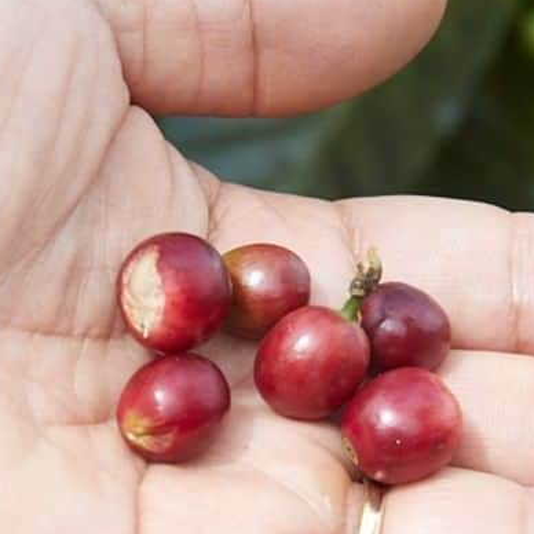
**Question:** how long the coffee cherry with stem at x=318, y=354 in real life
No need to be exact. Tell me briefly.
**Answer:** The actual length of the coffee cherry with stem at x=318, y=354 is close to 26mm.

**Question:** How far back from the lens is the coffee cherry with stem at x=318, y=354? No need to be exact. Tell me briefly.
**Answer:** The camera sees the coffee cherry with stem at x=318, y=354 at a depth of 387mm.

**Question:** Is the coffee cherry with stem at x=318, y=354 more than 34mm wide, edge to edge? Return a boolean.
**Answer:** false

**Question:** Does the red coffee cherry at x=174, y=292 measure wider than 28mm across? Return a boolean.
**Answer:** false

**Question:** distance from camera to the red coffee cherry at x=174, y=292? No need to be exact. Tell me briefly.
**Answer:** From where the picture was taken, the red coffee cherry at x=174, y=292 is about 378mm away.

